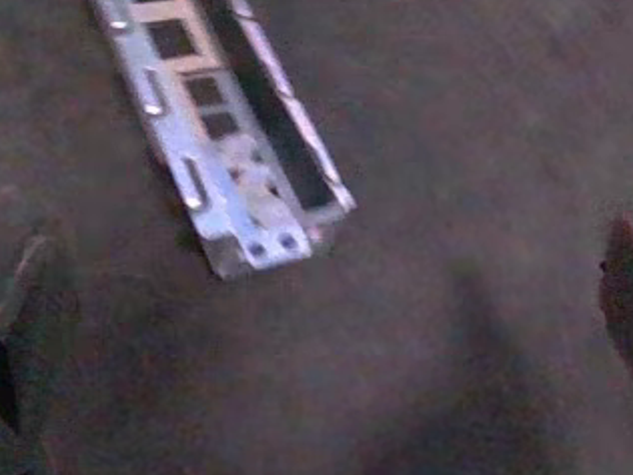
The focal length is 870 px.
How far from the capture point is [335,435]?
19.5cm

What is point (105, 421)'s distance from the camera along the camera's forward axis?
0.591ft

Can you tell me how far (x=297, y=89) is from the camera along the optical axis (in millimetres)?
234

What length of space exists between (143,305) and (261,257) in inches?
1.18

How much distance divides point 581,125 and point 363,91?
0.229 ft

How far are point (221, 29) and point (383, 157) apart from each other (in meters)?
0.056

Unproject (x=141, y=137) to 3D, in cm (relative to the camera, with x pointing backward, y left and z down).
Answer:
(-21.3, 4.3, -2.5)

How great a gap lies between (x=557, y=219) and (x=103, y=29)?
13.3 cm

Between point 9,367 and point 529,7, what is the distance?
21.7 cm

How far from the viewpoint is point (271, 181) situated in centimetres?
21.5

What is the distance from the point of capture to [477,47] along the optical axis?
0.265m

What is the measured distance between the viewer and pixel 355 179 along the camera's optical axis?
226mm

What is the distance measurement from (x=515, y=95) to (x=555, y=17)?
43 millimetres

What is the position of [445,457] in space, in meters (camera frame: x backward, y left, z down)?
(-0.201, -0.029, 0.050)

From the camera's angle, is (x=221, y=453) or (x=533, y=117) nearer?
(x=221, y=453)

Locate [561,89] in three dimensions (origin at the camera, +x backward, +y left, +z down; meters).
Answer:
(-0.267, -0.075, -0.045)

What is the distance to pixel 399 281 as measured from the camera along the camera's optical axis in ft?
0.712

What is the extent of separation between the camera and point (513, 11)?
279 millimetres

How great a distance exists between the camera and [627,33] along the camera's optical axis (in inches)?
11.42

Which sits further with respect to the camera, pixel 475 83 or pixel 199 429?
pixel 475 83
